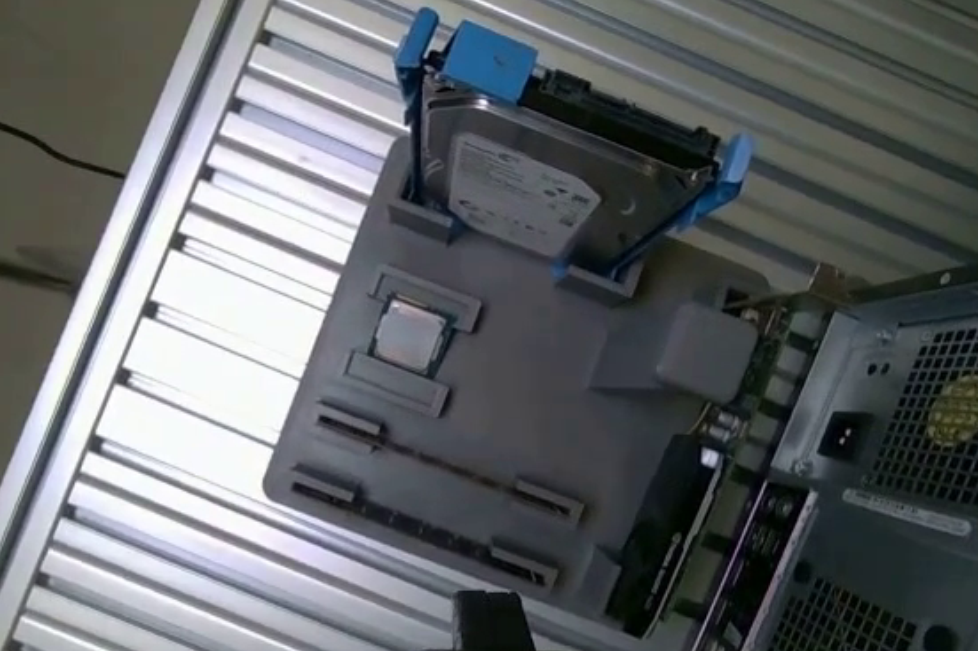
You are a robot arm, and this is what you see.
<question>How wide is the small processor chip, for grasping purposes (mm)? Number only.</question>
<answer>35</answer>
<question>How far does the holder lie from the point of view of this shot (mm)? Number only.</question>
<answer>371</answer>
